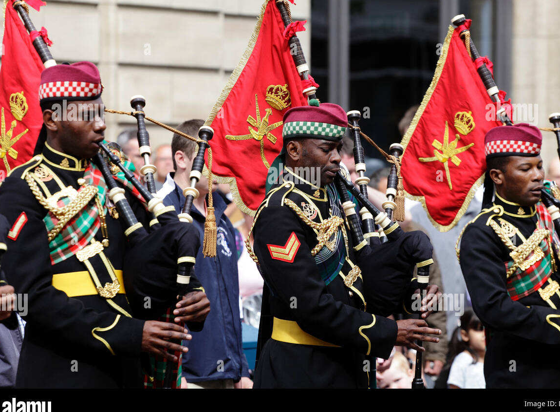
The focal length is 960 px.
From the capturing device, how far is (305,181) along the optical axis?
4.26 m

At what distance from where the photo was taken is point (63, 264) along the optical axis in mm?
3908

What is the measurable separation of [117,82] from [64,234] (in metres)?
4.70

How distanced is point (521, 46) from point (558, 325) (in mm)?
6233

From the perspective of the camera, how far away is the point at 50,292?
375cm

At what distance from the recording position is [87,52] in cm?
831

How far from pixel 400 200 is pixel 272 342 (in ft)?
3.74

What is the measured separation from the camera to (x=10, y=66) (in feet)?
15.9

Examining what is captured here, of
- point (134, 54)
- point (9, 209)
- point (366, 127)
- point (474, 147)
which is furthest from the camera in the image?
point (366, 127)

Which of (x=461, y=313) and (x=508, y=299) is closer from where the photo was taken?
(x=508, y=299)

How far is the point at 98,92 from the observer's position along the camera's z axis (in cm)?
402

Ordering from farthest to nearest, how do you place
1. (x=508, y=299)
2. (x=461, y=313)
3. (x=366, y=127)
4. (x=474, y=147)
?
(x=366, y=127) → (x=461, y=313) → (x=474, y=147) → (x=508, y=299)

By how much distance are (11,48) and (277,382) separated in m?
2.16

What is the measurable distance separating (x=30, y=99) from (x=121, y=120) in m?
3.63

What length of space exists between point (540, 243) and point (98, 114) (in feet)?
7.51

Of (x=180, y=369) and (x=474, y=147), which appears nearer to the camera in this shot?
(x=180, y=369)

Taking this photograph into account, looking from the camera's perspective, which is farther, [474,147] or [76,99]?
[474,147]

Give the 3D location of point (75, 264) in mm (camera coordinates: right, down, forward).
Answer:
(-836, 238, 3921)

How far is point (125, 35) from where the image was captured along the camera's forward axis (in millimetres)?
8448

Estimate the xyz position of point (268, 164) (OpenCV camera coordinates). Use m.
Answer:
(-0.06, -0.22, 5.14)

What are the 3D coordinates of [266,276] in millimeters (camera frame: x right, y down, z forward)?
(-61, 307, 4183)

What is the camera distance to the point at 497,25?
10.4 metres

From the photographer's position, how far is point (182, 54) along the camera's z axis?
8622 millimetres
